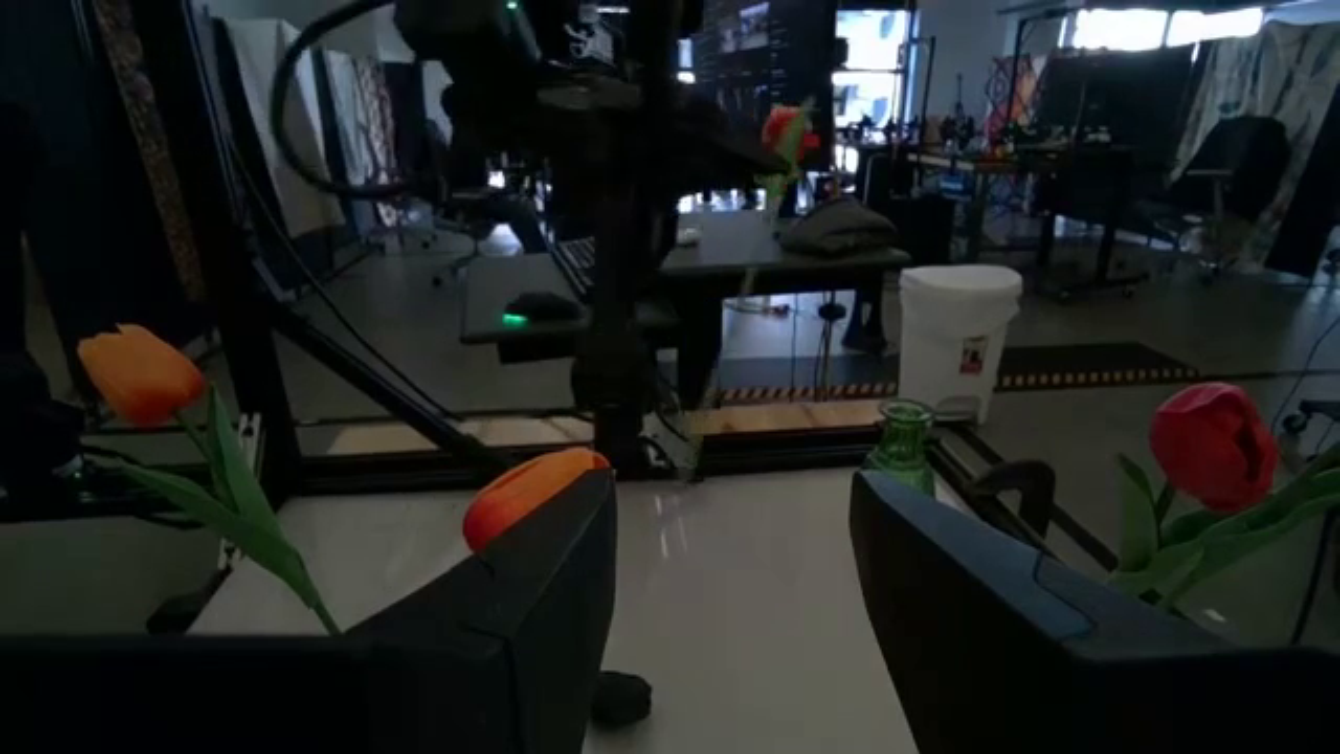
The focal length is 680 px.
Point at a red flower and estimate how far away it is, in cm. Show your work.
Pixel: (1211, 440)
Edges: (1169, 477), (1260, 422)
Span in pixels = sqrt((1260 - 1169)^2 + (477 - 422)^2) = 106 px
Physical span: about 3.1 cm
Distance from the camera = focal length * physical span / span in pixels = 680 * 3.1 / 106 = 19.9 cm
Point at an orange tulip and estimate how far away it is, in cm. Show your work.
Pixel: (147, 378)
Edges: (113, 333), (173, 413)
Span in pixels = sqrt((173 - 113)^2 + (413 - 333)^2) = 100 px
Physical span: about 4.3 cm
Distance from the camera = focal length * physical span / span in pixels = 680 * 4.3 / 100 = 29.2 cm
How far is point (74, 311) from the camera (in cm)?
279.2
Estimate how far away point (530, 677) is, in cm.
6.2
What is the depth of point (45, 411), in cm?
68.7
